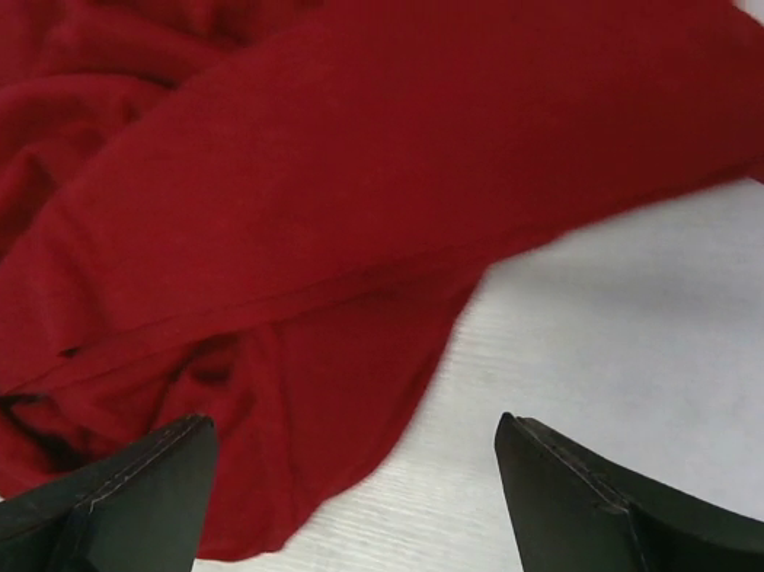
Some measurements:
Robot, is the red cloth near (229, 210) under 3.6 cm from your finger tips? No
